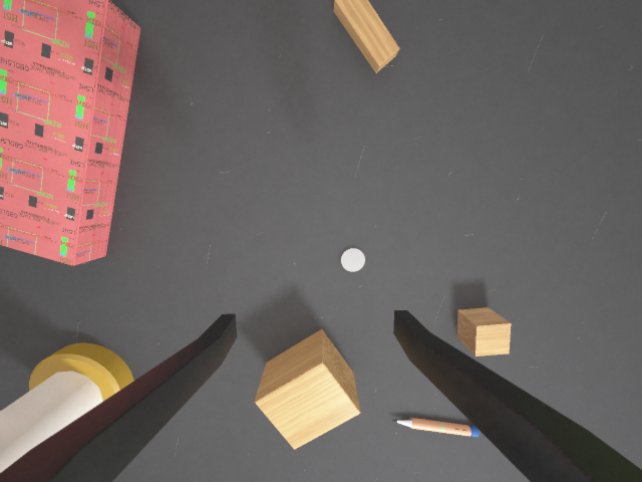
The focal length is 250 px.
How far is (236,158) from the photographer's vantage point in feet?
0.710

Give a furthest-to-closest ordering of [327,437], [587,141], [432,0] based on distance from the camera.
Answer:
[327,437], [587,141], [432,0]

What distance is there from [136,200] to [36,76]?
10.0cm

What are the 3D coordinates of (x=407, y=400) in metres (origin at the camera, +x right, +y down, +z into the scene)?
(0.094, 0.172, 0.266)

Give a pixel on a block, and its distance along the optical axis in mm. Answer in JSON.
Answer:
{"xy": [308, 390], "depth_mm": 205}

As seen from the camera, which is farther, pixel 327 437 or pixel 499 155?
pixel 327 437

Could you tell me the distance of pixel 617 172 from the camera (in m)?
0.220

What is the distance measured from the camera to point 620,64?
0.665 ft

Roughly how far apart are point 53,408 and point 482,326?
370 mm

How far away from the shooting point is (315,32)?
0.198 meters

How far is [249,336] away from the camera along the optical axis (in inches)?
9.87

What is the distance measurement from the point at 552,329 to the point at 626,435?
0.555ft

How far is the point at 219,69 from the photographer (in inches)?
7.98

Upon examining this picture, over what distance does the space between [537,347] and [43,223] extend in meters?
0.465

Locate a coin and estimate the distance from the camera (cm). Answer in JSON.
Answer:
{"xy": [352, 259], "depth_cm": 23.3}

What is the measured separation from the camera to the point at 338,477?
0.287 metres

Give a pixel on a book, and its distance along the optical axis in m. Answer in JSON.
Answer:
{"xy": [62, 124], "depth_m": 0.181}

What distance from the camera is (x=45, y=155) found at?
0.609 feet

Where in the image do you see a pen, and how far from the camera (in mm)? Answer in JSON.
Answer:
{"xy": [439, 427], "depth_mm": 263}

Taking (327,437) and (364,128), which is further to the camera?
(327,437)

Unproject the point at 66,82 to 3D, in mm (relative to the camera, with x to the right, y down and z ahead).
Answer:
(-182, -113, 176)
